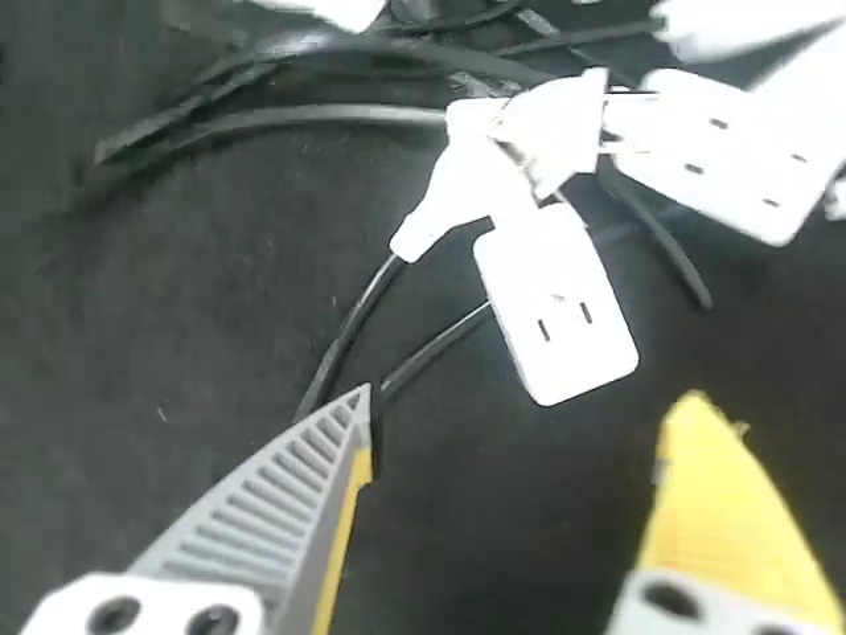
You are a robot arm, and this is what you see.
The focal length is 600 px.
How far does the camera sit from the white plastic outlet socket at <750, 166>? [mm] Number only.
164

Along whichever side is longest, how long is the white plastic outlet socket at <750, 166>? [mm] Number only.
56

